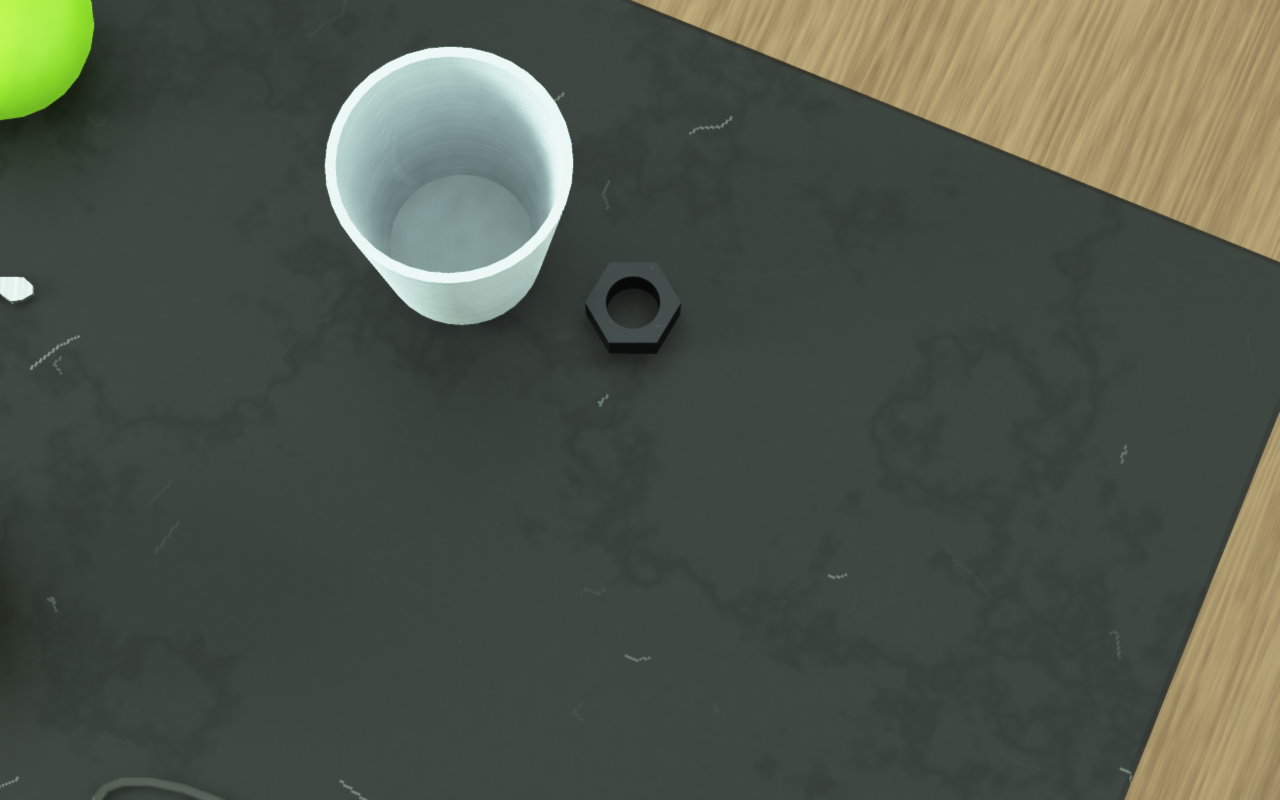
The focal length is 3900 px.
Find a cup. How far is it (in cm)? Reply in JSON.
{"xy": [451, 179], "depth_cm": 122.5}
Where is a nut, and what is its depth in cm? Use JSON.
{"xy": [620, 282], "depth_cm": 121.0}
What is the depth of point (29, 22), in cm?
118.8
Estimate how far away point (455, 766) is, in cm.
118.3
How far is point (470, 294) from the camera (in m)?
1.16
